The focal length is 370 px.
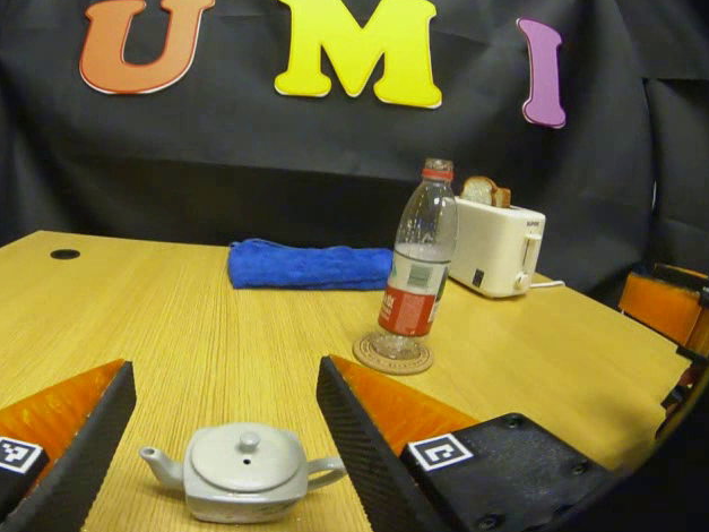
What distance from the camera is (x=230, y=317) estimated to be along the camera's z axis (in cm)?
39.3

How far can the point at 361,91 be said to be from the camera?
24.63 inches

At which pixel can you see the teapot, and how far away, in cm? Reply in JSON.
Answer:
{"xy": [243, 474], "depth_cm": 12.4}

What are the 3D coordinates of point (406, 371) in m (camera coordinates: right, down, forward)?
(0.056, 0.115, 0.339)

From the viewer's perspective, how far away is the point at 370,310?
0.479 m

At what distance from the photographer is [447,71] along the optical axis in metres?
0.637

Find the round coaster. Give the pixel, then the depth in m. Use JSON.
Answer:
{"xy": [392, 357], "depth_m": 0.360}

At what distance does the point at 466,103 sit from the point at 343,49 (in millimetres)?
278

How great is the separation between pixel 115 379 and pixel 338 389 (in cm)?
8.5

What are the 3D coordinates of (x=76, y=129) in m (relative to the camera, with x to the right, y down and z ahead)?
(-0.534, -0.306, 0.507)

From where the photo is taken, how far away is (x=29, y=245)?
1.494 ft

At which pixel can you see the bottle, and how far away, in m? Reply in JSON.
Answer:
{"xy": [418, 265], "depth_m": 0.327}

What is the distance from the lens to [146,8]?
19.00 inches

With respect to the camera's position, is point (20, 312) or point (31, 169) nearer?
point (20, 312)

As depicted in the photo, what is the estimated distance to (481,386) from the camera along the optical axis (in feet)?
1.078

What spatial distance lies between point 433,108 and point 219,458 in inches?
28.42

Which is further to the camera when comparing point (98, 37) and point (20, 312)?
point (98, 37)

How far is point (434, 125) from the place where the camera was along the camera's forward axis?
2.180ft

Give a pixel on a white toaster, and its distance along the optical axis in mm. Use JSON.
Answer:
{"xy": [498, 248], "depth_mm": 529}

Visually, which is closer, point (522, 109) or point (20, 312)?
point (20, 312)

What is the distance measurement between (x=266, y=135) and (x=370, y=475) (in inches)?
25.37

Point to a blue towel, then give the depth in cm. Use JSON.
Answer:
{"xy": [310, 266], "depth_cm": 55.1}
